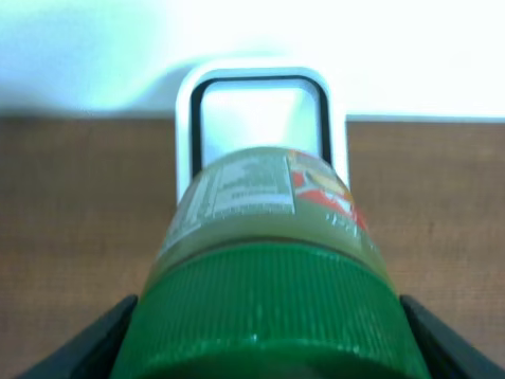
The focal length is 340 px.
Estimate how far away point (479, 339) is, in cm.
21.5
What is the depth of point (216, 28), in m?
0.211
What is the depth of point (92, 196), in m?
0.253
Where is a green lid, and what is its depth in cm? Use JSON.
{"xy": [269, 310], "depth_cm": 6.0}
